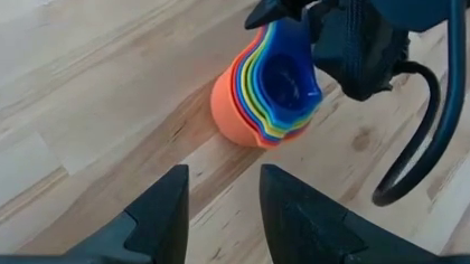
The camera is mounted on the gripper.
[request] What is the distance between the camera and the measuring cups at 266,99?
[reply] 11.2 in
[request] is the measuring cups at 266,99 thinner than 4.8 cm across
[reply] no
